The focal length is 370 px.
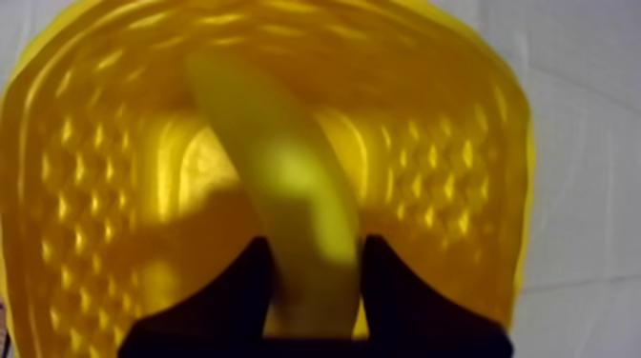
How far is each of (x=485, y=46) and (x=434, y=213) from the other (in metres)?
0.138

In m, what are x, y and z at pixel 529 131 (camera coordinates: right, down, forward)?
(0.146, -0.036, 0.243)

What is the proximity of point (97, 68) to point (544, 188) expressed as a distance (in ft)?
0.940

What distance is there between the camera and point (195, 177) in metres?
0.190

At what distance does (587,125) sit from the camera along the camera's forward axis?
26.0cm

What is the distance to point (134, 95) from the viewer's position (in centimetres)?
14.6

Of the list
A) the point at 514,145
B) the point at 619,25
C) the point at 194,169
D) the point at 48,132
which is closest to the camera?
the point at 48,132

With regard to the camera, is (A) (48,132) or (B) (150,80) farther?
(B) (150,80)

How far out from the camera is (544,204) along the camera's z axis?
250 millimetres

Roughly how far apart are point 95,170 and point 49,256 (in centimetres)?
4.4

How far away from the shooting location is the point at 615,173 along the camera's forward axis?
273 mm

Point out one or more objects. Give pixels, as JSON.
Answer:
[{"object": "banana", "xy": [276, 162]}]

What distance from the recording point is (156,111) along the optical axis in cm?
17.1

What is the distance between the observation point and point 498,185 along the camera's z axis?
0.139m

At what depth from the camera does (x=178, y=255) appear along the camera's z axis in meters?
0.189

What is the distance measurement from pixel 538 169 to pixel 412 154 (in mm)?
130

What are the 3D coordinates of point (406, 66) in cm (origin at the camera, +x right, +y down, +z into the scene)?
(3.1, -4.8, 14.7)

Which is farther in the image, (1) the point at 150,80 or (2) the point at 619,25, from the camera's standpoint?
(2) the point at 619,25
